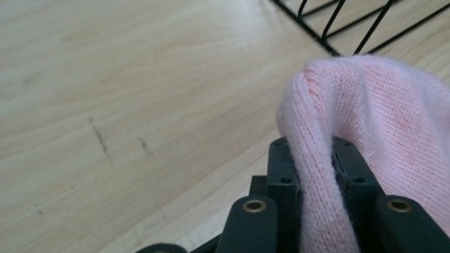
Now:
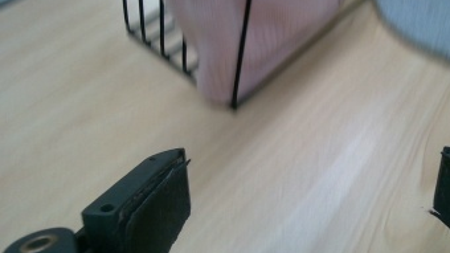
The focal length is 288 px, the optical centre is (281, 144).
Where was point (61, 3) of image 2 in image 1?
out of view
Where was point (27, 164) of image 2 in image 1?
[132, 68]
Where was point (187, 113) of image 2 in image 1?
[300, 56]
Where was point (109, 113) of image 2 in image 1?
[217, 37]
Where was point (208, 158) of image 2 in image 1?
hidden
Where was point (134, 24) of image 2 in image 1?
out of view
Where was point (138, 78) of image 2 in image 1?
[247, 10]
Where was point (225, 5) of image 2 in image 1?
out of view
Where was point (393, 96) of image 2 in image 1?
out of view
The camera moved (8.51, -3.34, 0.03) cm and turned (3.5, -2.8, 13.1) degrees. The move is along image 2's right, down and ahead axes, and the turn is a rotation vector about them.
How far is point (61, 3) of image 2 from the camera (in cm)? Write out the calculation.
Match in image 1: out of view, so can't triangulate
Estimated depth ≈ 32.8 cm
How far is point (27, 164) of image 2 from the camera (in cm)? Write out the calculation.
Match in image 1: (132, 68)
Lens distortion: small
Without the rotation = (132, 68) rotated by (-3.5, 2.8, -13.1) degrees = (140, 121)
Disparity in x = 140 - 27 = 113 px
Pixels from centre = 140 - 281 = -141 px
Depth = (focal length × move right - pixels from centre × move ahead) / disparity = (288 × 8.51 - (-141) × 0.03) / 113 = (2450.88 - (-4.23)) / 113 = 2455.11 / 113 = 21.7 cm
